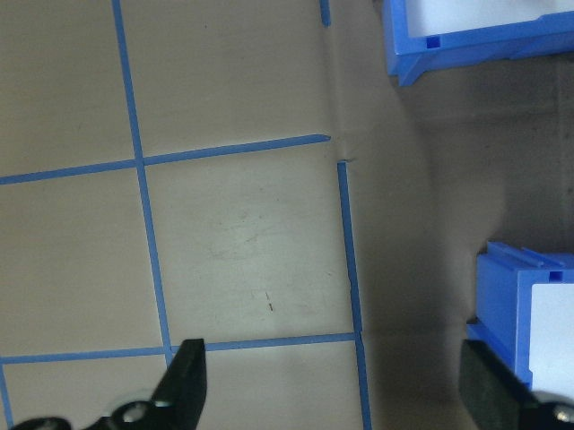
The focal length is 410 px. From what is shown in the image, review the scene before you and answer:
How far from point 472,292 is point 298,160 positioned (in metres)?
0.252

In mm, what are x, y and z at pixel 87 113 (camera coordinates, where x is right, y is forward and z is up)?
(-249, 507, 125)

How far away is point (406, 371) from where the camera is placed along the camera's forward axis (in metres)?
0.496

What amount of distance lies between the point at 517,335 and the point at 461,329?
0.448ft

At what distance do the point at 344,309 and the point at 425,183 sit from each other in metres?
0.175

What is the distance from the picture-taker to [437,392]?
1.623 ft

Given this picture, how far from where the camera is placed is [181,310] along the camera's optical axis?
521 mm

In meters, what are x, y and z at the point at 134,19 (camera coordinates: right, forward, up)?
(-0.185, 0.488, 0.232)

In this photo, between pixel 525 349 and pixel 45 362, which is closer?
pixel 525 349

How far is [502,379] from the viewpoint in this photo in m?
0.112

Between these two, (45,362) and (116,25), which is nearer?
(116,25)

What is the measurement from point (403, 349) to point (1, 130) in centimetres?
56.7

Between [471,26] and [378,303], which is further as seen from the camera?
[378,303]

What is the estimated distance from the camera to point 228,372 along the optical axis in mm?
523

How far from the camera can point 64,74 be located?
0.505m

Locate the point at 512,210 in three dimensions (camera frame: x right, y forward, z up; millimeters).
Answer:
(247, 463, 5)

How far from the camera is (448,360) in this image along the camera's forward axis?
1.604ft

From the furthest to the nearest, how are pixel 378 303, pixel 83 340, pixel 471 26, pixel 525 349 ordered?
pixel 83 340
pixel 378 303
pixel 471 26
pixel 525 349

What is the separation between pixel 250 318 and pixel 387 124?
11.16 inches

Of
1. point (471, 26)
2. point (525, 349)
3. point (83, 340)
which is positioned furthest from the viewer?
point (83, 340)

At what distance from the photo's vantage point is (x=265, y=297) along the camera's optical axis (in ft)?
1.662

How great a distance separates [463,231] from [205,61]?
356 millimetres

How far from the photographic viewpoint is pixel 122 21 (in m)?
0.491
